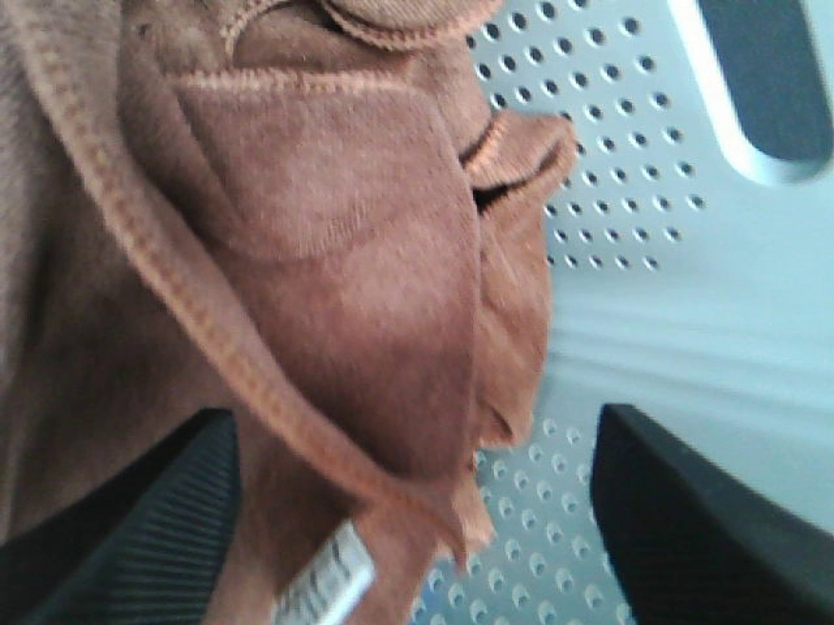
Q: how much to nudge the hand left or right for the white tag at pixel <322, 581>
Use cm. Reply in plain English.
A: Lining my fingers up with the white tag at pixel <322, 581> takes a sideways move of 2.0 centimeters left.
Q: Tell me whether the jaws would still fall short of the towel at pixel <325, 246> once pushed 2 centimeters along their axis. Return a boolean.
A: True
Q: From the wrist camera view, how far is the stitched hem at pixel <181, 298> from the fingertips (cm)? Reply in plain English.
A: Measured at the fingertips, my distance to the stitched hem at pixel <181, 298> is 5.1 centimeters.
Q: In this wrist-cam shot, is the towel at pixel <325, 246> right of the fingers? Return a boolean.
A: False
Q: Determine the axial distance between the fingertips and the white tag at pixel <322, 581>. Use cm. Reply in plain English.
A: Moving straight along its axis, the tool tip reaches the level of the white tag at pixel <322, 581> after 1.0 centimeters.
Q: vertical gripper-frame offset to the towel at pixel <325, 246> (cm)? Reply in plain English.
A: In the gripper's own frame, the towel at pixel <325, 246>'s up/down displacement from the approach line is 2.4 centimeters up.
